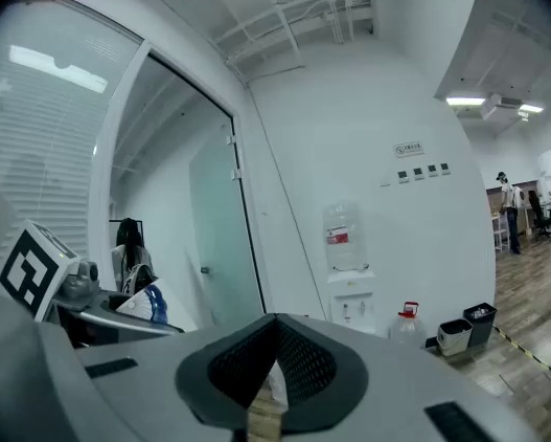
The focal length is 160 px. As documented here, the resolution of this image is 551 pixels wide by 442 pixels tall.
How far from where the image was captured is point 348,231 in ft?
3.111

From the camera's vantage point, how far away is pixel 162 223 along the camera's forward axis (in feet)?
6.840

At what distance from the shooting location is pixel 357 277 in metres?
0.877

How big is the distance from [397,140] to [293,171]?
0.931m

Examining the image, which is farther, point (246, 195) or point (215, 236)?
point (215, 236)

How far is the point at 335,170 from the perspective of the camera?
1.225 m

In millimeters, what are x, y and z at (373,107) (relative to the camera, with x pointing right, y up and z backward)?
(857, 1023, -1108)

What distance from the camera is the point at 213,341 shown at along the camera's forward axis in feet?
0.214

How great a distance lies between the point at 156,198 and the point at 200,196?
1201mm

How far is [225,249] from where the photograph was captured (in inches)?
54.49

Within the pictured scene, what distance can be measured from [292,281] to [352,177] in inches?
39.39

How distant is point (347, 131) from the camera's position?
1196 millimetres

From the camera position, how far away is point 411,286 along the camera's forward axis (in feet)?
3.058

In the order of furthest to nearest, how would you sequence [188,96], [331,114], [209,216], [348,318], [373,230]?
[188,96]
[209,216]
[331,114]
[373,230]
[348,318]

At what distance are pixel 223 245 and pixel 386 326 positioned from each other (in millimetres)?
1587

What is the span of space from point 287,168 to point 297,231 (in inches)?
22.68

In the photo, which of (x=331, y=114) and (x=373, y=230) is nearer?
(x=373, y=230)

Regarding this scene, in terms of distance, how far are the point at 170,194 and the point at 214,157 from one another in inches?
39.78

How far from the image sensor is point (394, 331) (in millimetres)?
844

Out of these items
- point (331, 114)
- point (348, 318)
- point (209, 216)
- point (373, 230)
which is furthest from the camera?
point (209, 216)

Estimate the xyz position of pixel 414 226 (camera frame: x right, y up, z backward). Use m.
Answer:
(1.054, -0.029, -0.964)

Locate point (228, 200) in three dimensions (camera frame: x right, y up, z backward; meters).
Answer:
(-0.411, 0.180, -1.358)
